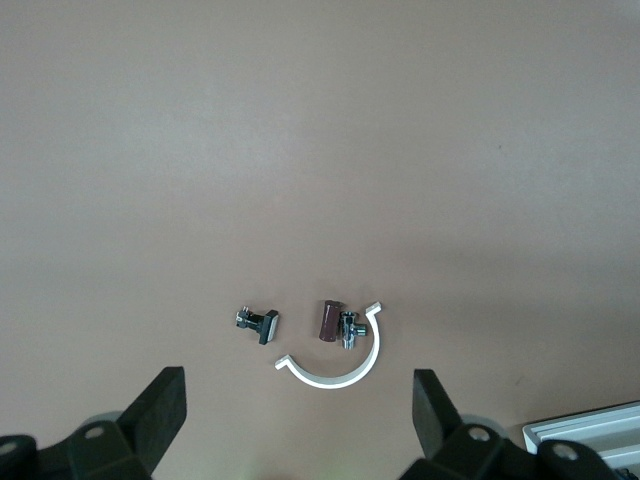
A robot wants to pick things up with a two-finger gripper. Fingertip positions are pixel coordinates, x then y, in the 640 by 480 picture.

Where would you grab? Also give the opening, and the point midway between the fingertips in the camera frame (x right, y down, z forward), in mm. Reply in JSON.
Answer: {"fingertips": [[233, 316], [279, 330]], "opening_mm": 79, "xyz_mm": [-109, 130, 636]}

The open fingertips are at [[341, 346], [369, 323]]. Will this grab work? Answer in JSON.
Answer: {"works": false, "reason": "blocked"}

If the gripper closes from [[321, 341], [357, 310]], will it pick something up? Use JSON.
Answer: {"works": true}

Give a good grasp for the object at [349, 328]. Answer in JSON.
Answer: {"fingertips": [[328, 343], [350, 305]]}

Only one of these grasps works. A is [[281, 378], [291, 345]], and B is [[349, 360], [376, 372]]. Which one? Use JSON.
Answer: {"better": "B", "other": "off_balance"}

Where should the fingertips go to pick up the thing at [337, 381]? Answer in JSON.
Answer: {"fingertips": [[345, 361], [360, 386]]}

